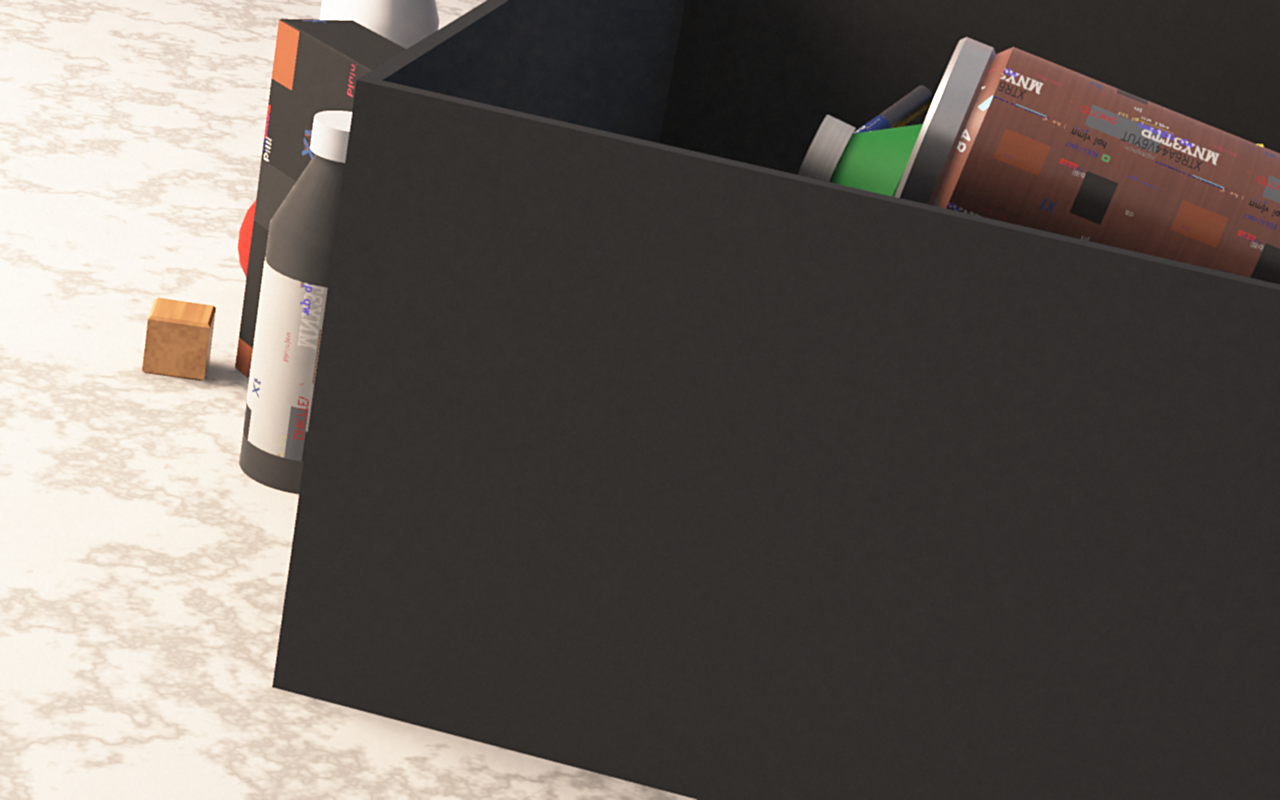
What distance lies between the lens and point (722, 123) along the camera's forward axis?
4.513 feet

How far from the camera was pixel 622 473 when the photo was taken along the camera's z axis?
2.649ft

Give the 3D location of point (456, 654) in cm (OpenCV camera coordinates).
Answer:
(-6.3, 8.7, 84.1)

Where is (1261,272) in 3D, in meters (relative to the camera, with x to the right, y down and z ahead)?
(0.230, -0.047, 0.909)

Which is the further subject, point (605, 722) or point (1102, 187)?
point (1102, 187)

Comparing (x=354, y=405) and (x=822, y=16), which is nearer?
(x=354, y=405)

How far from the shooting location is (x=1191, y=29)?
1.307m

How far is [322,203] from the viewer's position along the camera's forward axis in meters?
0.981

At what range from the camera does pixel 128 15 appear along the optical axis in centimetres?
172.5

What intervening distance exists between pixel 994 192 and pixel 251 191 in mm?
591

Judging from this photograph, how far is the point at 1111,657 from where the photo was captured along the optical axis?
0.792 m

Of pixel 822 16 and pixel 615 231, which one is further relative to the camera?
pixel 822 16

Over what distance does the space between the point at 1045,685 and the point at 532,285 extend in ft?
0.694

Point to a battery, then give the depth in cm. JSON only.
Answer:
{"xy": [901, 111], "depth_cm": 110.4}

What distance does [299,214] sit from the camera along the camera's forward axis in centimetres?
98.4

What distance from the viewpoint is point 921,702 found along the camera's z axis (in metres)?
0.811

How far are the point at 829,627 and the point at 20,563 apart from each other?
12.26 inches

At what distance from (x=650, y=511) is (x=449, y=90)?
0.178 m
